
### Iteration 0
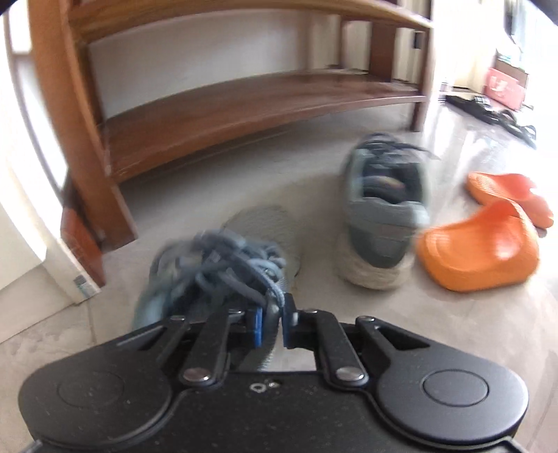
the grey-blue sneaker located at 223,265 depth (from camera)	13.3 centimetres

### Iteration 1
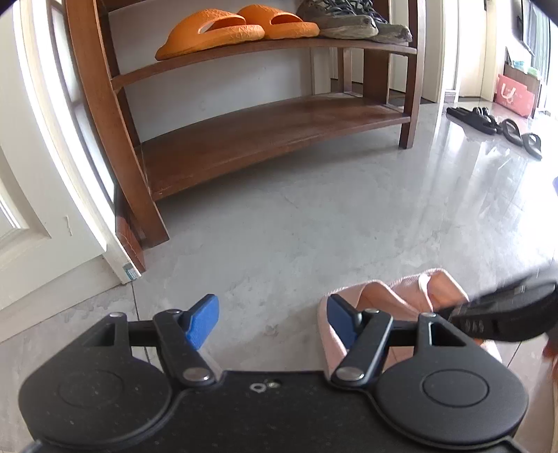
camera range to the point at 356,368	6.1 centimetres

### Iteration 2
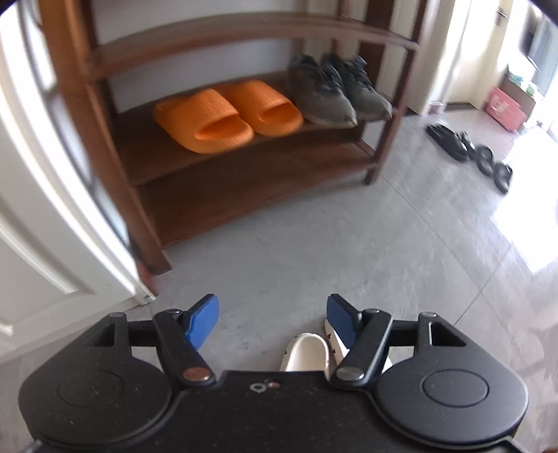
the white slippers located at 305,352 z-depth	46.7 centimetres

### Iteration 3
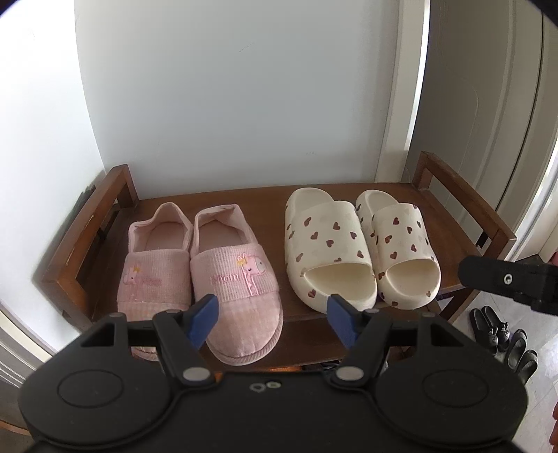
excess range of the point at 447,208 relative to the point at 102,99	78.6 centimetres
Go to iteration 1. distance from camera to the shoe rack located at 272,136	47.2 centimetres
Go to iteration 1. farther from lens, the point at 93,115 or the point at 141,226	The point at 141,226
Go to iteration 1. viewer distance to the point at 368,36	31.3 centimetres
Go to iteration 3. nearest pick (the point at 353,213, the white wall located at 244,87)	The point at 353,213
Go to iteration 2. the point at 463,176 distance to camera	86.8 centimetres
